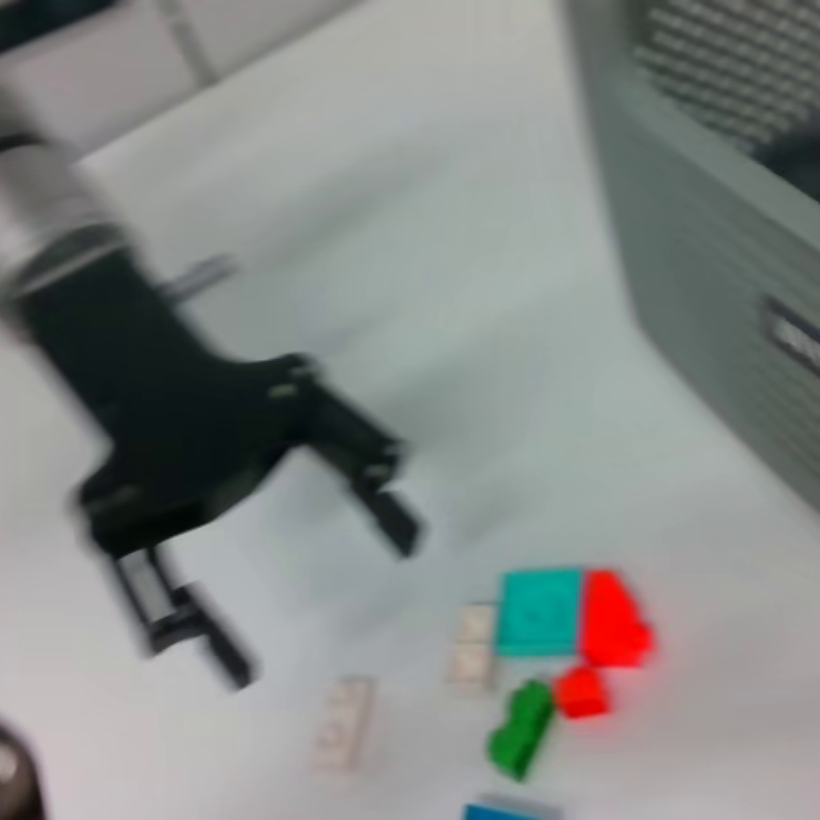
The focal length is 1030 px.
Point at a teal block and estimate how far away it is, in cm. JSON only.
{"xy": [540, 598], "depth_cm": 38.5}
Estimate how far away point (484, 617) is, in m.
0.388
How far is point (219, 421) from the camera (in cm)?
32.7
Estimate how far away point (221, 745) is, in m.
0.404
